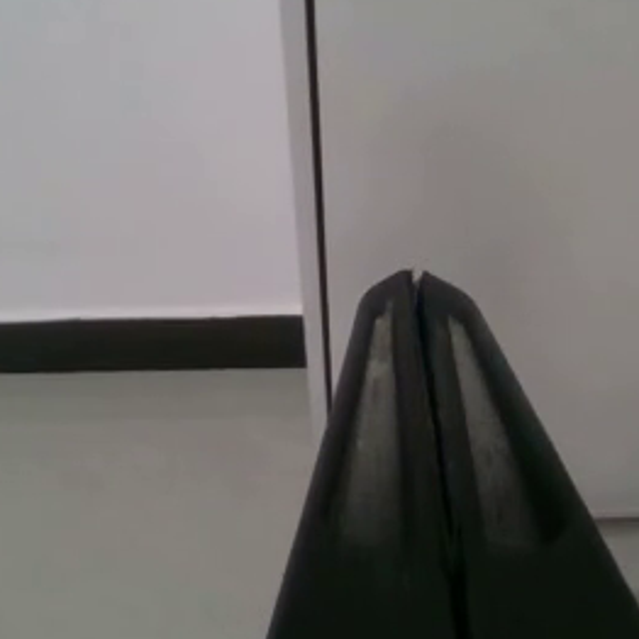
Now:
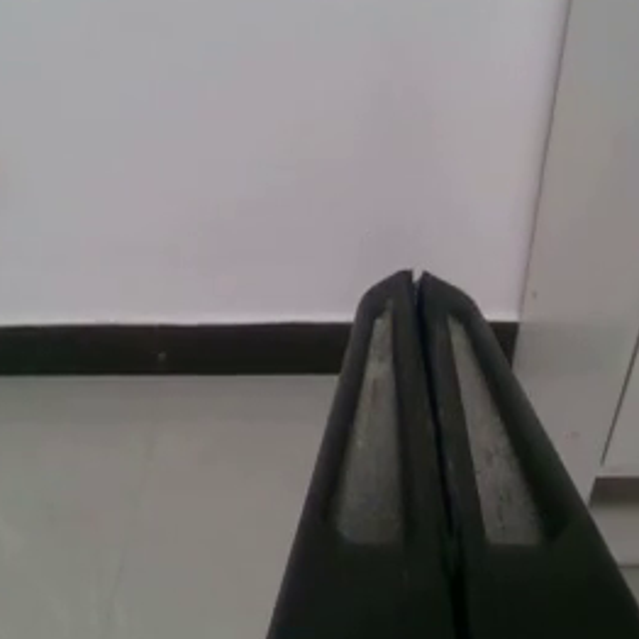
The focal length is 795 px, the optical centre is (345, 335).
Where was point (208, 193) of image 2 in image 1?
out of view
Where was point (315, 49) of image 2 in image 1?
[4, 12]
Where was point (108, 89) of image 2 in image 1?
out of view
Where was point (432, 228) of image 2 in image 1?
[202, 216]
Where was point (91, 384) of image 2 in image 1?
out of view
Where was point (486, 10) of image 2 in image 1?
out of view
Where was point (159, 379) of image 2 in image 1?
out of view
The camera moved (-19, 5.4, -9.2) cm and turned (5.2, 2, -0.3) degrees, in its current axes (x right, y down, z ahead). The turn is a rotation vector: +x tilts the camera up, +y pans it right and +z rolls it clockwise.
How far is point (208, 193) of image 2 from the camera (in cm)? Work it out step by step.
In image 1: out of view, so can't triangulate
Depth by eye ~ 61.9 cm
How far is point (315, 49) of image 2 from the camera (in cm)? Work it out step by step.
In image 1: (4, 12)
Lens distortion: small
Corrected for the turn = (4, 12) rotated by (-5.2, -2, 0.3) degrees = (-16, 87)
Shift in x = -16 - 315 = -331 px
Pixels from centre = -16 - 345 = -361 px
Depth = (focal length * move right - pixels from centre * move ahead) / shift = (795 * (-19) - (-361) * (-9.2)) / (-331) = (-15105 - 3321.2) / (-331) = -18426.2 / (-331) = 55.7 cm
